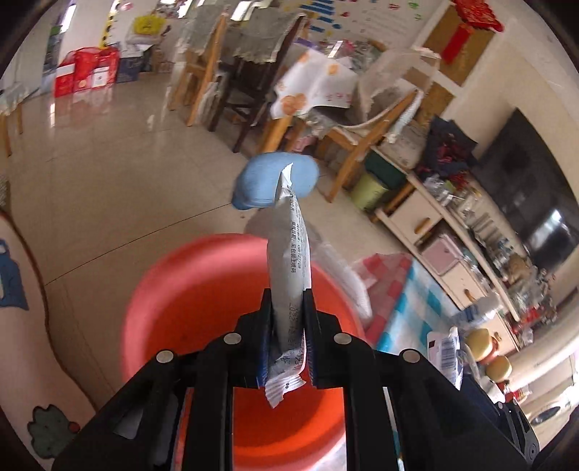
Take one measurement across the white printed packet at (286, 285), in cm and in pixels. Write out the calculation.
Physical size ≈ 2.0 cm
Edge pixels: (269, 285), (310, 286)
Size in the image = √((310 - 269)² + (286 - 285)²) = 41 px
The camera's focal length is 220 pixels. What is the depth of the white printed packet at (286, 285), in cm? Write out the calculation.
Depth = focal length × physical size / size in the image = 220 × 2.0 / 41 = 10.7 cm
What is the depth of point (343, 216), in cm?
137.4
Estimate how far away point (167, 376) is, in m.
0.054
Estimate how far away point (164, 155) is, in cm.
101.1
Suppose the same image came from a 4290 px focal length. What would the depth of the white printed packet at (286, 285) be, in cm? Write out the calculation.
Depth = focal length × physical size / size in the image = 4290 × 2.0 / 41 = 209.3 cm
